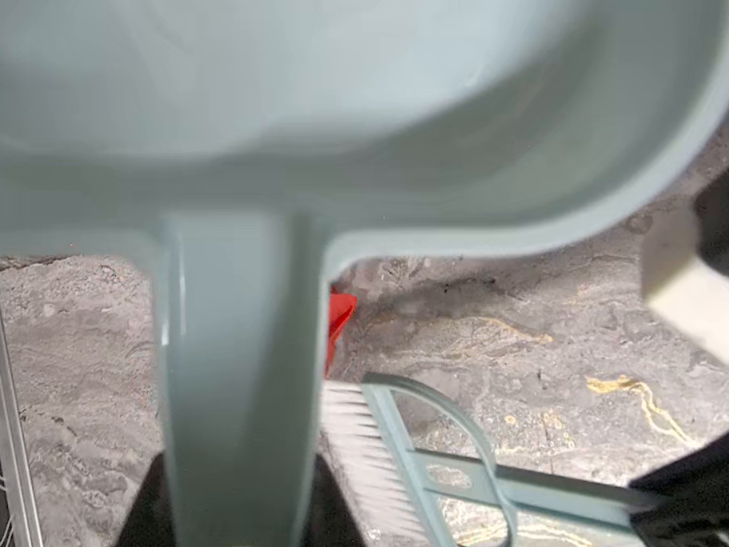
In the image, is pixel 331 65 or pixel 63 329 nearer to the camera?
pixel 331 65

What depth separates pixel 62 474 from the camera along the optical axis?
412 millimetres

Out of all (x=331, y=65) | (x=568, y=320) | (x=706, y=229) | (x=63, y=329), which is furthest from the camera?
(x=63, y=329)

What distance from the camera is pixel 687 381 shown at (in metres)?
0.373

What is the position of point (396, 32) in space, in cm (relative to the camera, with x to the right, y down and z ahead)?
(0.4, -2.8, 6.6)

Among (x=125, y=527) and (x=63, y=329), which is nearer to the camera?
(x=125, y=527)

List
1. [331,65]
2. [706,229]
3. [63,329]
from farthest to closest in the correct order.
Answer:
1. [63,329]
2. [706,229]
3. [331,65]

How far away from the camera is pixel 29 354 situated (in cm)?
40.8

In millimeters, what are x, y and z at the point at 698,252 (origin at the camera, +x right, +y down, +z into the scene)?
(81, -7, 157)

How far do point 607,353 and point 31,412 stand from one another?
16.45 inches

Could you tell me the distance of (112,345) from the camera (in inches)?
15.83

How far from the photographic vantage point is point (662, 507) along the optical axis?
23.4 centimetres

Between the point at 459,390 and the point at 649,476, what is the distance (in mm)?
147

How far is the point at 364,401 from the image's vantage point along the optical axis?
0.911 ft

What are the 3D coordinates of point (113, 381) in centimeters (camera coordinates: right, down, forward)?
(-19.6, 7.9, 40.4)

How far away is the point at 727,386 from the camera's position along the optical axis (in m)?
0.372

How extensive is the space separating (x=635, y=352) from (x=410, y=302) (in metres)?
0.130

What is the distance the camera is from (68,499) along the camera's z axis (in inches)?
16.25

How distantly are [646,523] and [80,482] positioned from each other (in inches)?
14.63

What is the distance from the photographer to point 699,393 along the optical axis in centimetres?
37.3

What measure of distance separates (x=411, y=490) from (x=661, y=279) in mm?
182
